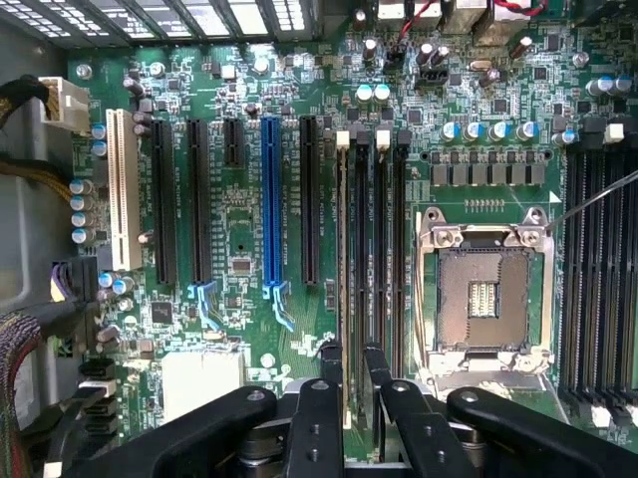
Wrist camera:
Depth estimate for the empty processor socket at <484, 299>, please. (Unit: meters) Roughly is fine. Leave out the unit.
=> 0.22
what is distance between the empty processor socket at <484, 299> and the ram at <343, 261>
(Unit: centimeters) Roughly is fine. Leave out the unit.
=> 8
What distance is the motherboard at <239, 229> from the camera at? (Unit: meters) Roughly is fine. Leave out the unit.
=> 0.22
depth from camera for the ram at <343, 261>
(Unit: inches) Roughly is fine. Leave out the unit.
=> 9
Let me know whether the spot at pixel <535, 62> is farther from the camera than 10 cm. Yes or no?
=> yes
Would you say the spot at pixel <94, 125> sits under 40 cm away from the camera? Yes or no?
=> yes
